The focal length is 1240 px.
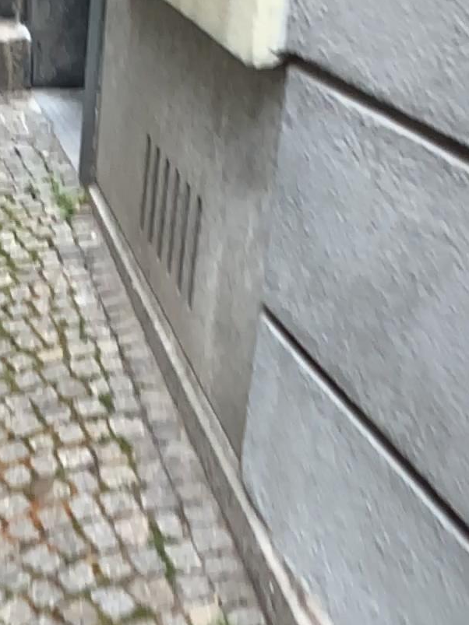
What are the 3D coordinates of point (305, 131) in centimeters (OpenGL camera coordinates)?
(10, 25, -175)

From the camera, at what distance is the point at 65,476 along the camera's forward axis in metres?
2.17

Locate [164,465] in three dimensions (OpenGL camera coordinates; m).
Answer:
(-0.13, -0.27, -2.22)

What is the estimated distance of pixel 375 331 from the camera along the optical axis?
159 centimetres

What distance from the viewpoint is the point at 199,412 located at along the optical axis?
227 cm

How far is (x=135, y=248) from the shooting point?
272 cm

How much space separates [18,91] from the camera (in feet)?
13.5

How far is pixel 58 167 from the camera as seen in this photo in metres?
3.43

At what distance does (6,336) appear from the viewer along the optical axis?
2.59m

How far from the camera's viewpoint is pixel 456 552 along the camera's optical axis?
1.44 metres

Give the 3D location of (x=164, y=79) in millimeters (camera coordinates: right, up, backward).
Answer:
(-141, 471, -2481)

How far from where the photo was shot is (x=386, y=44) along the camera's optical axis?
1.52 metres
